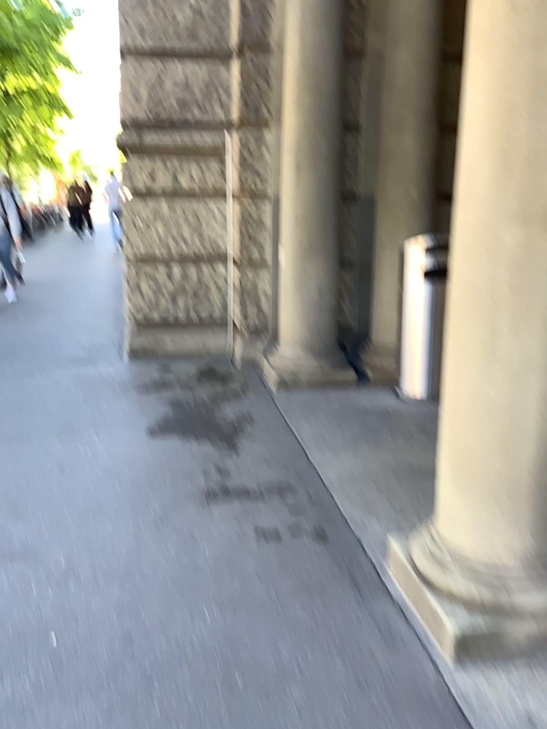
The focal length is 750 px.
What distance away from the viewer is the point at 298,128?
15.8 ft

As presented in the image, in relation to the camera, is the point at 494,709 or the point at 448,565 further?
the point at 448,565

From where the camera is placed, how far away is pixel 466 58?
2.08 m

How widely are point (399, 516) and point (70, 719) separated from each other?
1.62 metres

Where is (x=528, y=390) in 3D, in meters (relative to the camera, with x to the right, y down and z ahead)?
(0.73, 0.08, 2.14)

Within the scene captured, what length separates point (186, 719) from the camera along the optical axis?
202 centimetres

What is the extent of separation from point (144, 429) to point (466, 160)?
2.73m

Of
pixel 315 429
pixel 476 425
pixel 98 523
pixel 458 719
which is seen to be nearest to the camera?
pixel 458 719

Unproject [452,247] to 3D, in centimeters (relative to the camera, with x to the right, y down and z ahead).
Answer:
(53, -35, 219)

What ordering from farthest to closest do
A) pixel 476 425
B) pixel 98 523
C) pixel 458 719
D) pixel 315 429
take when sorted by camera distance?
pixel 315 429 → pixel 98 523 → pixel 476 425 → pixel 458 719

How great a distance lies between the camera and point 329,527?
10.2 ft

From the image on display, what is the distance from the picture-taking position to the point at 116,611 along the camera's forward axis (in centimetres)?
252

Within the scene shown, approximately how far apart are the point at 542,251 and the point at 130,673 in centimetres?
168

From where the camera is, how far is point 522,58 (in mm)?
1965

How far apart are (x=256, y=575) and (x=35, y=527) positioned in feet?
3.30

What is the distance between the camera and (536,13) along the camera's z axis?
1933 millimetres

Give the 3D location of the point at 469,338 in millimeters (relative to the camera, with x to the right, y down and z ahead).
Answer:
(576, -77, 2191)

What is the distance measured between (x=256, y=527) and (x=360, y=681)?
3.42 ft

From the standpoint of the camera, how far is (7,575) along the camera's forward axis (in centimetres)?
274

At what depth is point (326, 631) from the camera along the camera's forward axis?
2.39 m

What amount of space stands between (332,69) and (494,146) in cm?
302

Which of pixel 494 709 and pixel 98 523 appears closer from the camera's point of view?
pixel 494 709
